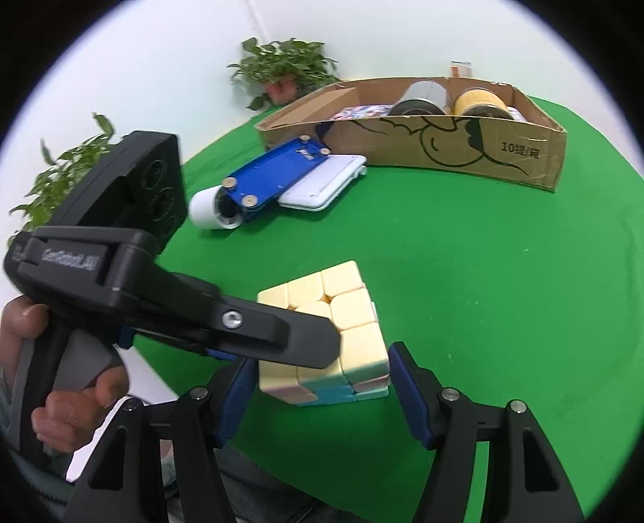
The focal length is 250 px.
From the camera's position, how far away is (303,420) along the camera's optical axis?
0.13 m

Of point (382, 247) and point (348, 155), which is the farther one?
point (348, 155)

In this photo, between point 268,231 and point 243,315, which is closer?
point 243,315

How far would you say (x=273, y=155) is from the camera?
0.911 ft

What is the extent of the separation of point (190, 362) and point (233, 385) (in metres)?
0.14

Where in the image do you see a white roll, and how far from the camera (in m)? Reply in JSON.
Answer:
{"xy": [207, 207], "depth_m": 0.263}

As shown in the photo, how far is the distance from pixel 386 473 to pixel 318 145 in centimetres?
34.2

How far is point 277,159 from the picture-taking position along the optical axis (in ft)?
0.91

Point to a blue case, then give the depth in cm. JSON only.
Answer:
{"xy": [278, 177], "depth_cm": 26.6}

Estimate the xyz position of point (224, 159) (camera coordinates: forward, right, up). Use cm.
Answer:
(53.5, -24.7, 29.3)

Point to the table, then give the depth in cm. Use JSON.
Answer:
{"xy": [503, 262], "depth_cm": 15.6}

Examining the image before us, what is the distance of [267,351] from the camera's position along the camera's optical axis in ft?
0.24

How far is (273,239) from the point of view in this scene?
0.822 feet

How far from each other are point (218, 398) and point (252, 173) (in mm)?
255

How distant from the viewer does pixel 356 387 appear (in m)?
0.10

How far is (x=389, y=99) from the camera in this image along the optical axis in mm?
477

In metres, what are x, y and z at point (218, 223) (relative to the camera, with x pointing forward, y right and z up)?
(0.274, -0.126, 0.064)

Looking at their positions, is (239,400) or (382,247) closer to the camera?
(239,400)

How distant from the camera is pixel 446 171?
0.803 feet

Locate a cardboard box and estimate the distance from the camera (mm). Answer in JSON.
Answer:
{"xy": [443, 149], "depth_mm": 223}

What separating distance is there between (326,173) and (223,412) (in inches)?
10.16
